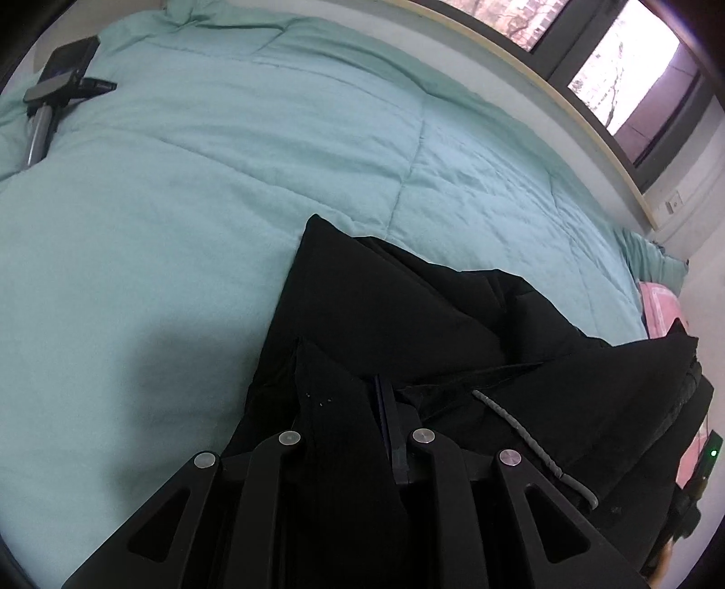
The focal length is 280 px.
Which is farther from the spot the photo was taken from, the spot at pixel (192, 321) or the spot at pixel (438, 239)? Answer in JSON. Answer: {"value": "spot at pixel (438, 239)"}
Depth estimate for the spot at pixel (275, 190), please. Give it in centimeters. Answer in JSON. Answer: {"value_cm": 18.5}
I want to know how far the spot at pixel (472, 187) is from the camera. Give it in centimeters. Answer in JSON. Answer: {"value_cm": 33.0}
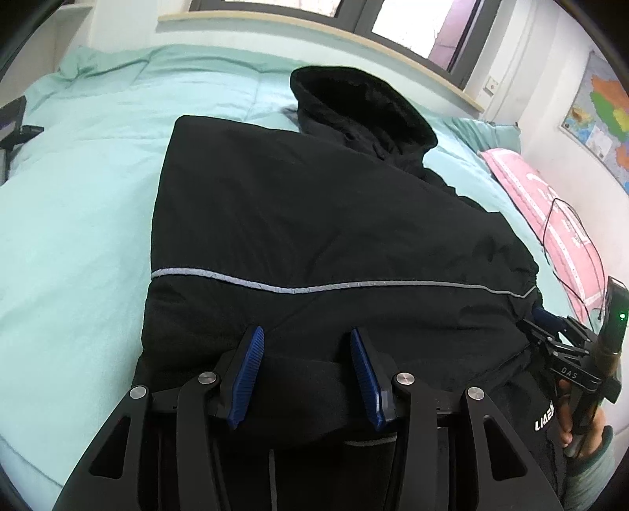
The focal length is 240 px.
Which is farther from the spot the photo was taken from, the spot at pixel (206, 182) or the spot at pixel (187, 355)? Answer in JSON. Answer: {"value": "spot at pixel (206, 182)"}
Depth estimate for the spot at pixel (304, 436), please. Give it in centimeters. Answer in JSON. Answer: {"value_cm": 9.1}
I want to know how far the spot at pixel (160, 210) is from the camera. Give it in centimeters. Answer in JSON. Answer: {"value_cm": 12.1}
